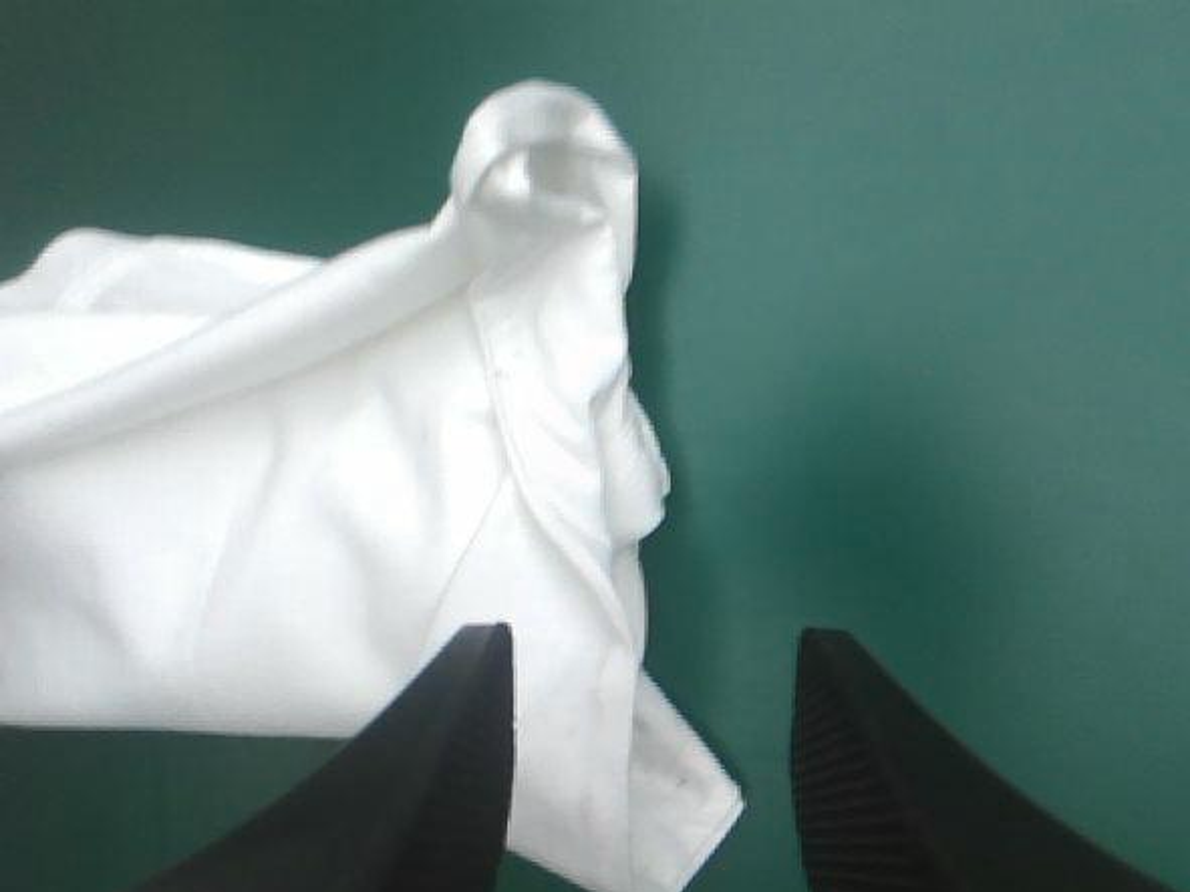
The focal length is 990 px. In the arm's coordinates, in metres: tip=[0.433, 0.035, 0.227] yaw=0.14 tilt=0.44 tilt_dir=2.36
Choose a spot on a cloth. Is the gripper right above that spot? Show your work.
Cloth: pixel (284, 468)
Going straight down, the gripper lands at: (797, 553)
Gap right in the picture ≈ -0.133 m
Gap up in the picture ≈ 0.020 m
Picture right, in the arm's axes = (cos(yaw), sin(yaw)) = (cos(0.14), sin(0.14)) = (0.990, 0.140)
Picture up, in the arm's axes = (-sin(yaw), cos(yaw)) = (-0.140, 0.990)
Move = gap right · picture right + gap up · picture up = -0.133 · (0.990, 0.140) + 0.020 · (-0.140, 0.990) = (-0.134, 0.001) m
Goal = tip + move = (0.433, 0.035) + (-0.134, 0.001) = (0.299, 0.036) m
Distance to move = √((-0.134)² + 0.001²) = 0.134 m
Lined up (within 0.02 m)? 0.134 ≥ 0.02, so no
